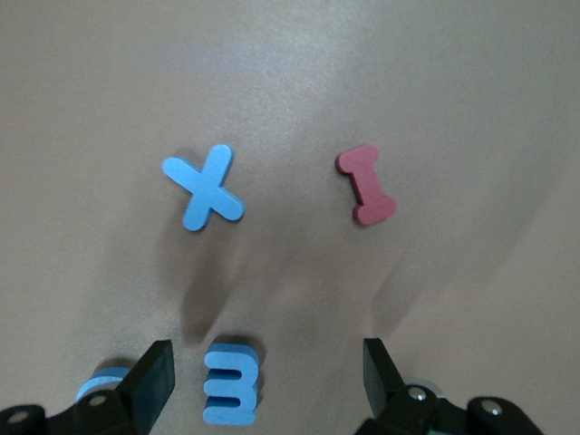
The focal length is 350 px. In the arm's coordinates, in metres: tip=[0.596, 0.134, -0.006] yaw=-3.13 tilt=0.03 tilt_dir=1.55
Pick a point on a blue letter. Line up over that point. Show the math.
Blue letter: at (231, 383)
Where the gripper would land: (268, 346)
Error right in the picture ~ -0.016 m
Error up in the picture ~ -0.014 m
Picture right, in the arm's axes = (cos(yaw), sin(yaw)) = (cos(-3.13), sin(-3.13)) = (-1.000, -0.012)
Picture up, in the arm's axes = (-sin(yaw), cos(yaw)) = (0.012, -1.000)
Move = error right * picture right + error up * picture up = -0.016 * (-1.000, -0.012) + (-0.014) * (0.012, -1.000) = (0.016, 0.014) m
Target = tip + move = (0.596, 0.134) + (0.016, 0.014) = (0.612, 0.148) m
Length of the move = sqrt(0.016**2 + 0.014**2) = 0.021 m
Lined up already (within 0.02 m)? 0.021 >= 0.02, so no
